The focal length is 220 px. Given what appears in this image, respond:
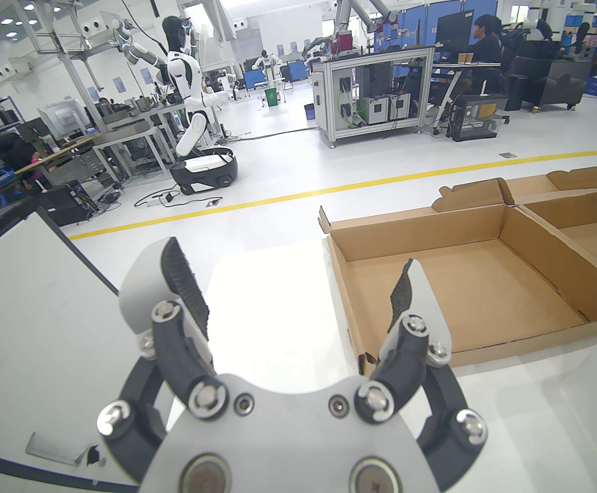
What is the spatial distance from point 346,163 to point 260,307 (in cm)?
237.7

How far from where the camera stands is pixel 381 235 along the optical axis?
0.395 meters

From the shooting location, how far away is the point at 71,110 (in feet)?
9.114

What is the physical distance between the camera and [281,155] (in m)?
2.911

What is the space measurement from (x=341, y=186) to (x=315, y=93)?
5.458 ft

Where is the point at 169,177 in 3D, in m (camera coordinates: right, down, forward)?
(-1.685, -1.003, 3.030)

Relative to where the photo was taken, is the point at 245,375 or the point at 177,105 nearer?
the point at 245,375

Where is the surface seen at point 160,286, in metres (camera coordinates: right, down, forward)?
(-0.052, 0.014, 0.087)

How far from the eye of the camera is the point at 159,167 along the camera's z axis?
3447 mm

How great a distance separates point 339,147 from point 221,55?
4.846 meters

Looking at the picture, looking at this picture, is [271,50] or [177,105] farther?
[271,50]

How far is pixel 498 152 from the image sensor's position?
81.26 inches

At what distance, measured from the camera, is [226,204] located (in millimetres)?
2191

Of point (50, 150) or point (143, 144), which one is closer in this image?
point (50, 150)

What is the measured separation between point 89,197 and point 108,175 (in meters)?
0.851

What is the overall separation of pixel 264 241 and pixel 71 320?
1288 mm

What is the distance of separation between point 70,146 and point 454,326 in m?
4.137

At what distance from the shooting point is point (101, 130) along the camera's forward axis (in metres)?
3.033

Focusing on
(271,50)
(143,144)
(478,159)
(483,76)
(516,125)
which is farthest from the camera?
(271,50)

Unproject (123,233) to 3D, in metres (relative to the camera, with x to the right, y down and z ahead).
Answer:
(-1.614, -0.160, 2.097)

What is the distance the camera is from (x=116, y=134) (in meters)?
2.863

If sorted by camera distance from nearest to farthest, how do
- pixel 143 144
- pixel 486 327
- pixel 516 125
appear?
pixel 486 327 < pixel 516 125 < pixel 143 144

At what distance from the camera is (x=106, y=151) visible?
3.138 meters
